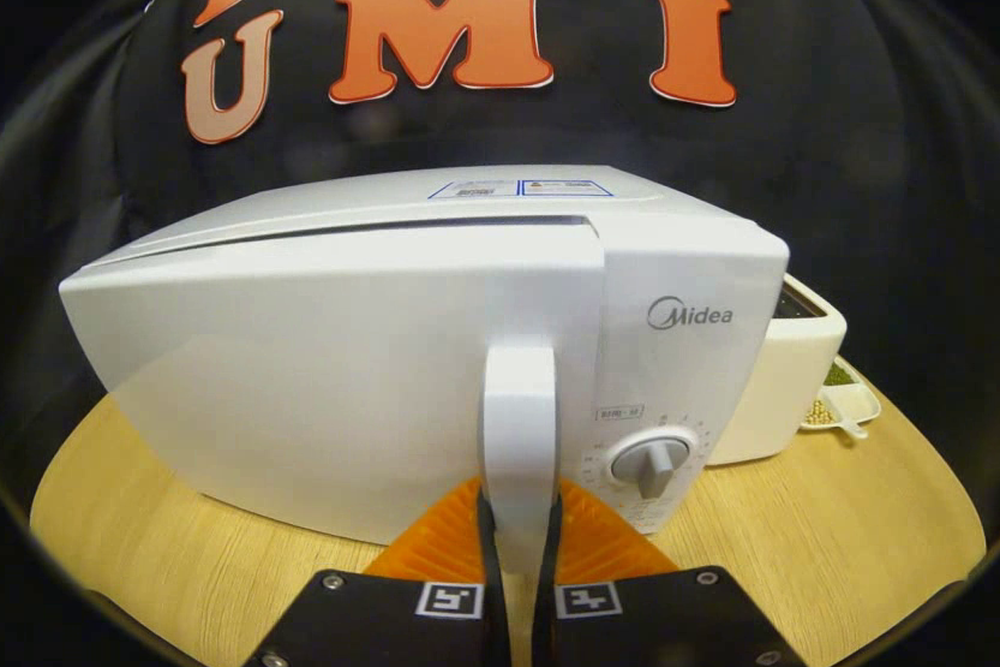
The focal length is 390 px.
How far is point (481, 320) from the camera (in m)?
0.117
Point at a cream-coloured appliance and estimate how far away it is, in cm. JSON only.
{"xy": [792, 376], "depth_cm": 22.6}
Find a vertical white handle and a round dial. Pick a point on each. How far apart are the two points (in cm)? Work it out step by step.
Vertical white handle: at (520, 436), depth ≈ 10.6 cm
Round dial: at (653, 462), depth ≈ 14.6 cm
Gap across the image ≈ 6.3 cm
Depth gap = 14.6 - 10.6 = 4.0 cm
Total distance = √(gap across the image² + depth gap²) = √(6.3² + 4.0²) = 7.5 cm
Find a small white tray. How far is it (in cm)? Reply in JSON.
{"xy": [846, 402], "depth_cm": 30.7}
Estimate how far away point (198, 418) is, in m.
0.156
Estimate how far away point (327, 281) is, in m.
0.111
